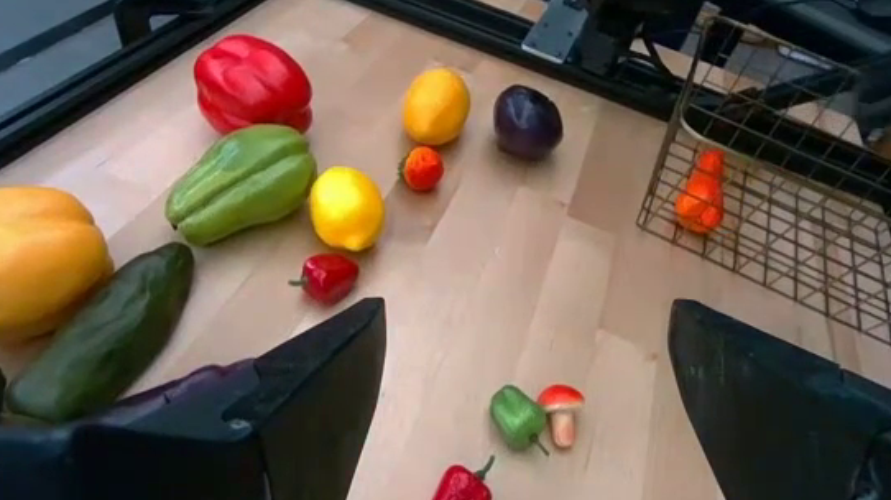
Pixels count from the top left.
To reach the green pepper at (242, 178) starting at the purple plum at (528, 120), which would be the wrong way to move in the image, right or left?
Right
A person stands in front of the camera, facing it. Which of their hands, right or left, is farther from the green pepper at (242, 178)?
Left
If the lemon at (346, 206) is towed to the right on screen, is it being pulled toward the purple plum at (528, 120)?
Yes
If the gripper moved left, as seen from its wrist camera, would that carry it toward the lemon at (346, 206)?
Yes
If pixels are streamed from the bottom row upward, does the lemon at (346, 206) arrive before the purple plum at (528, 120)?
Yes
